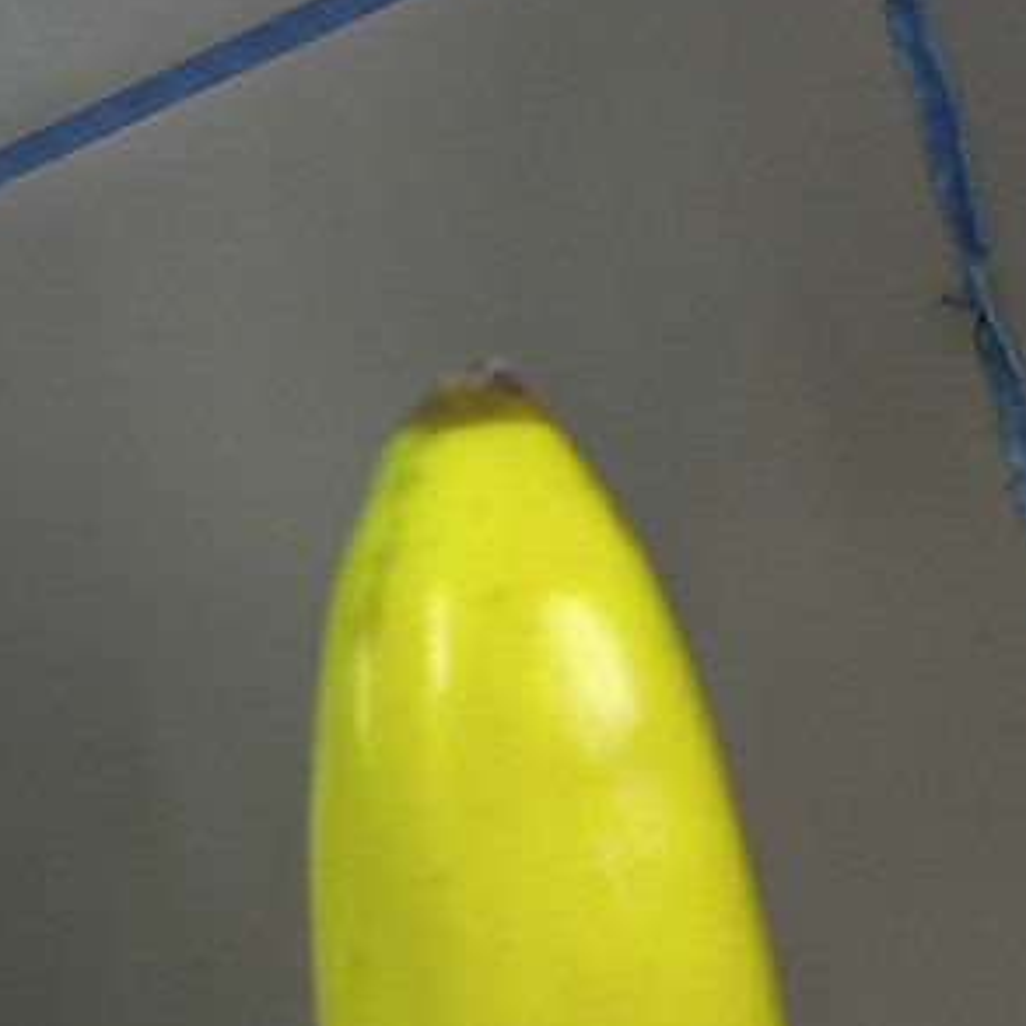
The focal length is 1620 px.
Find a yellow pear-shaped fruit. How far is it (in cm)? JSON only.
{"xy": [544, 978], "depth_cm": 12.1}
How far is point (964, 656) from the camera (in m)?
0.32
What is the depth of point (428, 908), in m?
0.12
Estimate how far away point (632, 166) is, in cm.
35.5
